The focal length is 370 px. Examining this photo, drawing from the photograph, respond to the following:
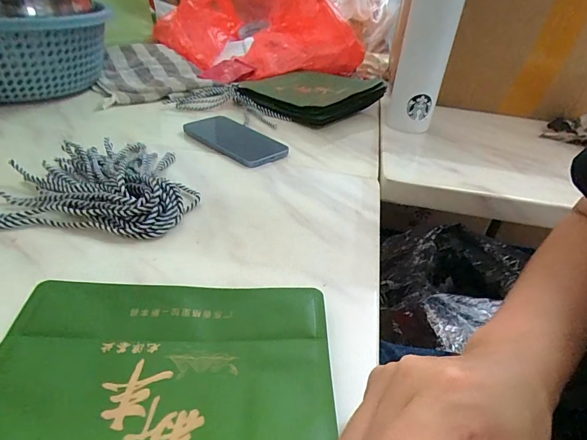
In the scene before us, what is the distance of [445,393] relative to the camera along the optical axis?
0.14 metres

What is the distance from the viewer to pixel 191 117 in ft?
1.89

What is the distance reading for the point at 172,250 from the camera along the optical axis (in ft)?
1.05

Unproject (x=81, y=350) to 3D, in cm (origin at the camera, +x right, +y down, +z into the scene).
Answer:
(-12.9, 8.0, 23.1)

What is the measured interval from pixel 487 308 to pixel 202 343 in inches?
17.91

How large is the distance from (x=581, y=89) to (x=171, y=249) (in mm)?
744

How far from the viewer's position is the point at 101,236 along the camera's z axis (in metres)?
0.32

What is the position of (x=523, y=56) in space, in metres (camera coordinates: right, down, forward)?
(0.392, -0.279, 0.628)

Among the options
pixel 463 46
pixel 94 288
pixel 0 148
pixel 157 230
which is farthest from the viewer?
pixel 463 46

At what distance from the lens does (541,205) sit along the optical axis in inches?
16.75

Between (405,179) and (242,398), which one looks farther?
(405,179)

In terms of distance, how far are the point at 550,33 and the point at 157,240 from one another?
69.1 centimetres

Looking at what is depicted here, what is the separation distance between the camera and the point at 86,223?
323 millimetres

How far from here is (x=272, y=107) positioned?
60.3 cm

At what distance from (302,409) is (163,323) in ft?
0.35

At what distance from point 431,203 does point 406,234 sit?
46.5 cm

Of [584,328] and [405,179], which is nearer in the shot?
[584,328]

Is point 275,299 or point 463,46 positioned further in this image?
point 463,46

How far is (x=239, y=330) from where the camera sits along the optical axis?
0.809ft

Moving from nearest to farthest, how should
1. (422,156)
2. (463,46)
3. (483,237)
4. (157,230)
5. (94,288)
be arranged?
(94,288), (157,230), (422,156), (463,46), (483,237)

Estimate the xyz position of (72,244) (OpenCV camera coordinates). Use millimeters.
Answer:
(-180, 20, 310)

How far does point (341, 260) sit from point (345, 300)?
0.155 ft

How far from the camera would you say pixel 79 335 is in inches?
9.39
